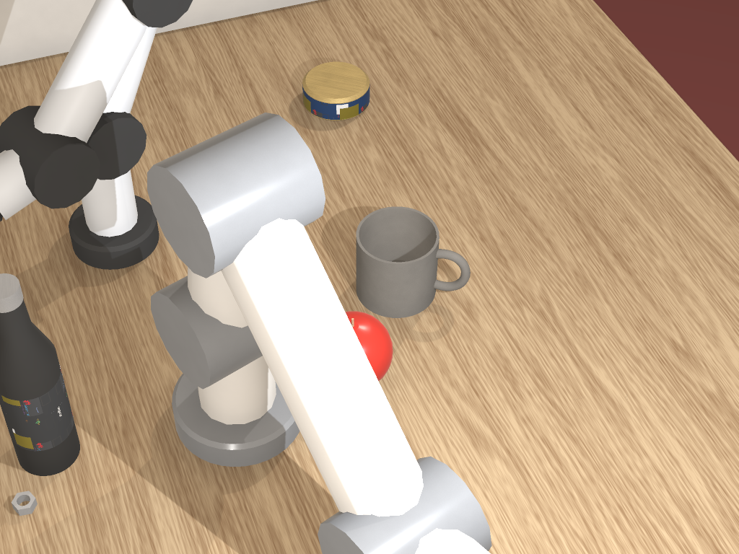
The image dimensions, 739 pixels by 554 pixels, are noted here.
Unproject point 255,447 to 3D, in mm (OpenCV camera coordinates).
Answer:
(-108, 162, 1193)

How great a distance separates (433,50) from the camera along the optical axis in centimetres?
169.2

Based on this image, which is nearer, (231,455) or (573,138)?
(231,455)

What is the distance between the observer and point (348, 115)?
1577 mm

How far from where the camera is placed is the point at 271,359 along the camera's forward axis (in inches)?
39.52

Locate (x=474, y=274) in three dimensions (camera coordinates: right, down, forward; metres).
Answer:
(0.116, -0.003, 1.398)

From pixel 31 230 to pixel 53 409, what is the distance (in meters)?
0.355

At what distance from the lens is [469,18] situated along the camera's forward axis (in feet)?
5.725

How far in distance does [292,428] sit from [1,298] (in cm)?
31.4

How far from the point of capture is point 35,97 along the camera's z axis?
1612 mm

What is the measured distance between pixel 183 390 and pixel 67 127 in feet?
0.926

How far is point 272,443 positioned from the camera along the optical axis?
1201 mm

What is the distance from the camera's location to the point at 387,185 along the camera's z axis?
1500mm

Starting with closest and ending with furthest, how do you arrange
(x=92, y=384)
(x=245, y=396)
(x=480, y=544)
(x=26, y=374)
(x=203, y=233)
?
(x=203, y=233) → (x=480, y=544) → (x=26, y=374) → (x=245, y=396) → (x=92, y=384)

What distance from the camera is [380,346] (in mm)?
1241

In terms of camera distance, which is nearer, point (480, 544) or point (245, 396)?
point (480, 544)

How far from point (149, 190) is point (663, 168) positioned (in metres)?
0.744
